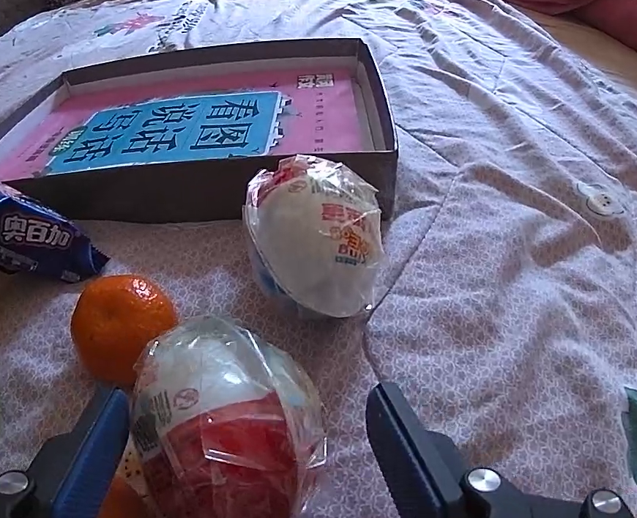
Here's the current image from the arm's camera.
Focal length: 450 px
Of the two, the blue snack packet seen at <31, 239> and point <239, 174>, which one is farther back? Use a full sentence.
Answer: Measured from the camera, the farther of the blue snack packet seen at <31, 239> and point <239, 174> is point <239, 174>.
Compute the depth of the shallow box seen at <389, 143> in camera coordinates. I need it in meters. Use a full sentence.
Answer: In camera coordinates, the shallow box seen at <389, 143> has a depth of 0.227 meters.
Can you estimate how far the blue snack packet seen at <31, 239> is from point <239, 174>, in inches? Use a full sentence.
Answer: The distance from point <239, 174> to the blue snack packet seen at <31, 239> is 4.0 inches.
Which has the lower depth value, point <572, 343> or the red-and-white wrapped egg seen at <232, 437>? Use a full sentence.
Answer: Measured from the camera, the closer of point <572, 343> and the red-and-white wrapped egg seen at <232, 437> is the red-and-white wrapped egg seen at <232, 437>.
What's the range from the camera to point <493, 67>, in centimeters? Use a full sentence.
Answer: The estimated depth of point <493, 67> from the camera is 40.4 centimeters.
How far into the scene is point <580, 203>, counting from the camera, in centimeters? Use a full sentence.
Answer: Along the camera's viewing axis, point <580, 203> is 22.7 centimeters out.
